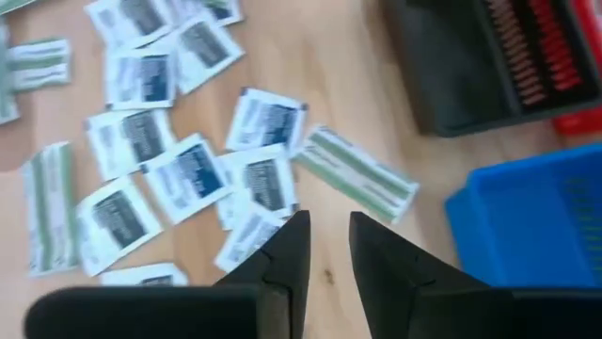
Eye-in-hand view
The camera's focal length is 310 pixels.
- closer one? pixel (324, 234) / pixel (260, 268)
- pixel (260, 268)
- closer one? pixel (159, 249) / pixel (299, 235)
- pixel (299, 235)
- closer one? pixel (525, 23) / pixel (361, 263)
- pixel (361, 263)
- what is distance between pixel (260, 268) and pixel (324, 234)
(in cm) No need to be exact. Write numbers in words.
- sixteen centimetres
- What distance separates pixel (518, 128) from the camera, in cm? No need to be exact. Write numbers in words.
- twenty-four centimetres
- Distance between pixel (361, 263) and pixel (299, 235) please
(in cm) No need to be exact. Write numbers in words.
- two centimetres
